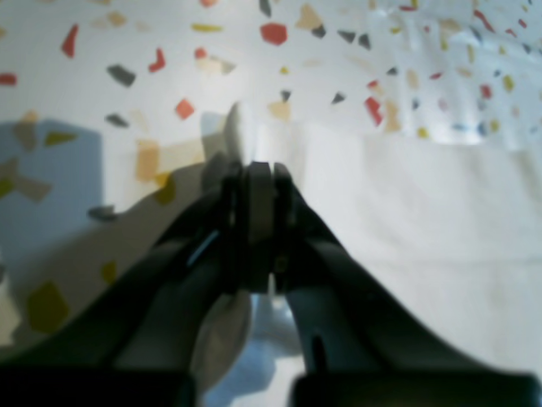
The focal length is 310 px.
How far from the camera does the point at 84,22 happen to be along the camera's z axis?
0.13 m

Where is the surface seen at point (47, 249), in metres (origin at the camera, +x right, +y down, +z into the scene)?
(-0.080, 0.016, 0.105)

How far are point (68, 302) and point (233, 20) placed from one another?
0.15m

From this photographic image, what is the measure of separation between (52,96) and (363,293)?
0.13m

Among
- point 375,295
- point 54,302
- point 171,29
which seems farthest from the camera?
point 171,29

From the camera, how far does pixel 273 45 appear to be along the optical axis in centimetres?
16.4

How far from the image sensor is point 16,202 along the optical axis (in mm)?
104

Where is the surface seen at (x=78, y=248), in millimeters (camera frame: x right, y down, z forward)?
(-71, 16, 108)

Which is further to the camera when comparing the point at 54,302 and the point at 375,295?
the point at 54,302

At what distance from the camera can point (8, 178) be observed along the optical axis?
0.10 m

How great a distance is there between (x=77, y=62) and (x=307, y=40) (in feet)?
0.39

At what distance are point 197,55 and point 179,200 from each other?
0.07 metres

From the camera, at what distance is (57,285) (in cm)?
10.4

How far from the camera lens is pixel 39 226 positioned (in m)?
0.10

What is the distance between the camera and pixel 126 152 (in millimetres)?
121

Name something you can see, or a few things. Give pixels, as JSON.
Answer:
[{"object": "white T-shirt", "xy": [451, 226]}]

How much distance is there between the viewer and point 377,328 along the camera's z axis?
0.06 metres

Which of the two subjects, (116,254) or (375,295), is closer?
(375,295)
